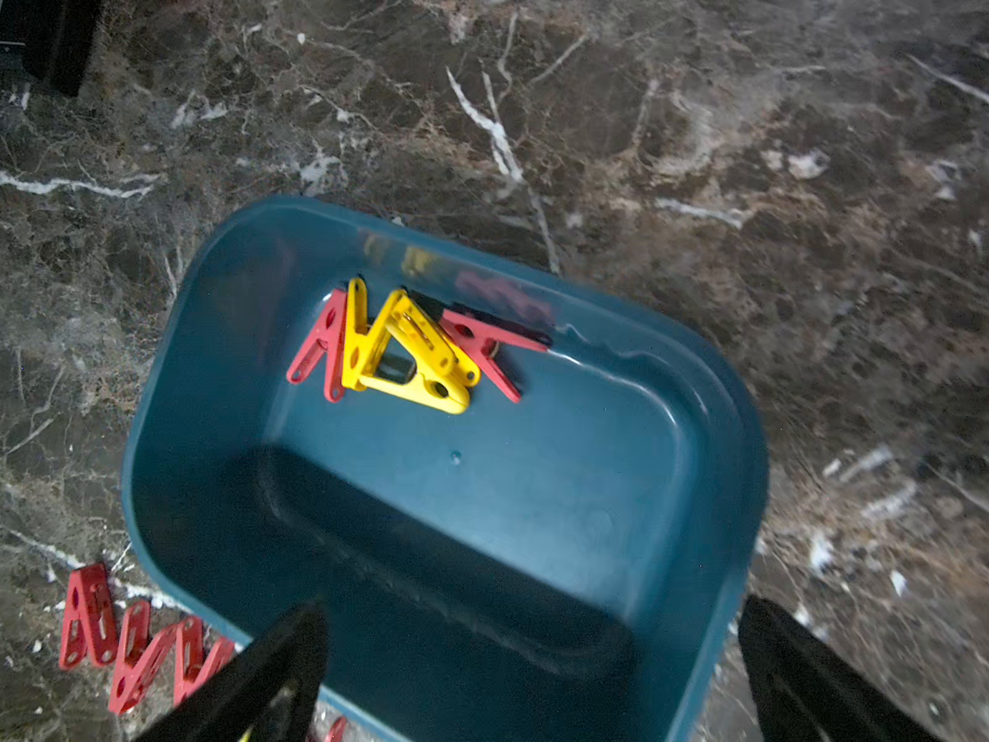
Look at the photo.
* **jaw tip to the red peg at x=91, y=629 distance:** 32 centimeters
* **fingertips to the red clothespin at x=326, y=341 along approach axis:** 15 centimeters
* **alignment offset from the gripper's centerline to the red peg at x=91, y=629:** left 26 centimeters and down 15 centimeters
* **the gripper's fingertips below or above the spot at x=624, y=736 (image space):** above
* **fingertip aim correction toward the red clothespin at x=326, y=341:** left 11 centimeters and up 0 centimeters
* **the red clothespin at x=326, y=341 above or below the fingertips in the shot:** above
